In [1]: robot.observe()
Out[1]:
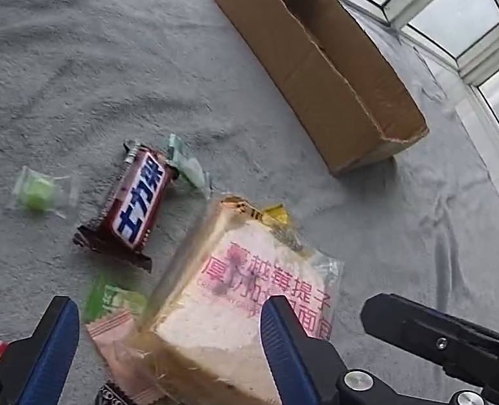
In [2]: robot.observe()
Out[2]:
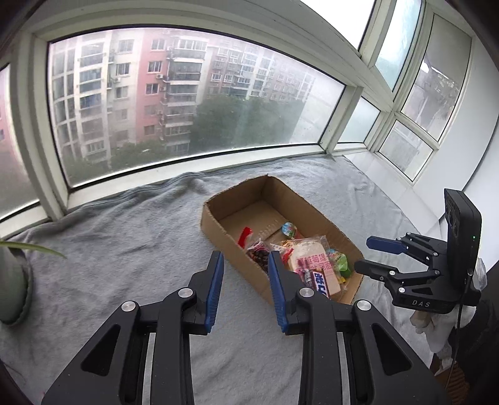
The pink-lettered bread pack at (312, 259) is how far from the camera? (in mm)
273 mm
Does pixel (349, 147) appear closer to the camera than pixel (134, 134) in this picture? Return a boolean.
False
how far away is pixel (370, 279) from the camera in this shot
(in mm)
328 mm
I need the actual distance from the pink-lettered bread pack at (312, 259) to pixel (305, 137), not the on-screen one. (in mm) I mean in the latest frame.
508 mm
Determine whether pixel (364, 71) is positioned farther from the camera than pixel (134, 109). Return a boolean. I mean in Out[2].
True
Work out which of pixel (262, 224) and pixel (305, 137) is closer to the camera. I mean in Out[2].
Pixel (262, 224)
